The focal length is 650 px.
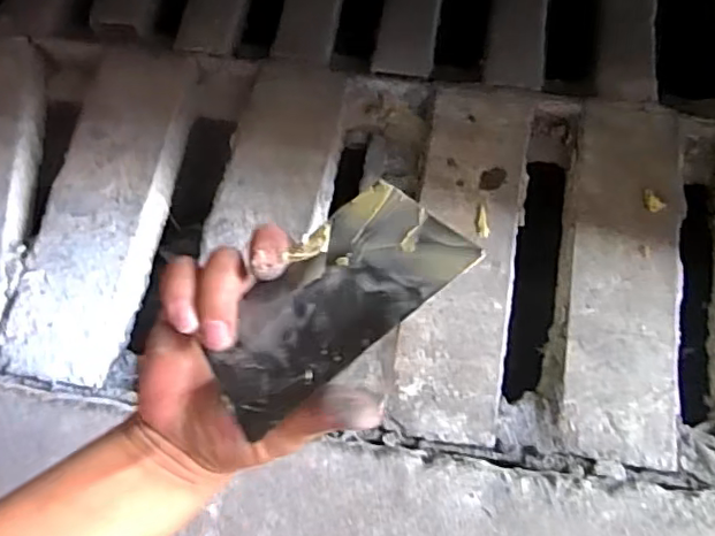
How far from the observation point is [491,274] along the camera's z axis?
620 mm

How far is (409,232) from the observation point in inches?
12.01

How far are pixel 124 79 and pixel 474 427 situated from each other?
20.77 inches

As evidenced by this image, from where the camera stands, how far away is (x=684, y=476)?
55.4 cm

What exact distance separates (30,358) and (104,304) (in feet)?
0.268

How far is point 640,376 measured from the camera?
0.583 metres

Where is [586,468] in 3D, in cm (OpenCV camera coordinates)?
(19.7, 17.3, 55.5)

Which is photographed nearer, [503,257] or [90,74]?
[503,257]

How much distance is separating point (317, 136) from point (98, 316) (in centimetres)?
28.4

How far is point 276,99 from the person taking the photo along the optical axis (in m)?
0.704

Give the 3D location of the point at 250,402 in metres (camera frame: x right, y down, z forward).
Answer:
(-0.050, 0.063, 0.301)

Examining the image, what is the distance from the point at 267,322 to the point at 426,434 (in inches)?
11.84

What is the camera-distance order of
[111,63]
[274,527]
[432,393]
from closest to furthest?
[274,527] < [432,393] < [111,63]

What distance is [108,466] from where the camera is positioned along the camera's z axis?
313 mm

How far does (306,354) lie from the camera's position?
0.300 metres

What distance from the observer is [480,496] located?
1.708 feet

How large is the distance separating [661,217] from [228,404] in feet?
1.651

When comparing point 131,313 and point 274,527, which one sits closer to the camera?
point 274,527

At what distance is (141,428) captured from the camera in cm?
32.7

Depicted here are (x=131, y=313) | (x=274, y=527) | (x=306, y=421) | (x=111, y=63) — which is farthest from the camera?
(x=111, y=63)

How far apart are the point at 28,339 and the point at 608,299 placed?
1.817ft

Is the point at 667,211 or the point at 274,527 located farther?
the point at 667,211

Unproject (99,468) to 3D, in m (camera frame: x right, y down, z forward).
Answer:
(-0.125, 0.097, 0.312)
